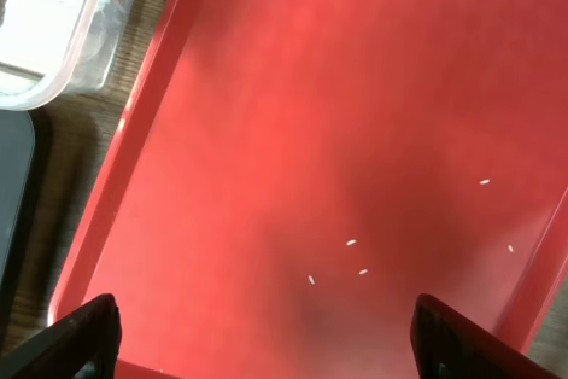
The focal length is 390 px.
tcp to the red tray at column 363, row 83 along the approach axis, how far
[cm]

16.8 cm.

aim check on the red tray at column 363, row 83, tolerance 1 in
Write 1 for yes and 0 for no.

0

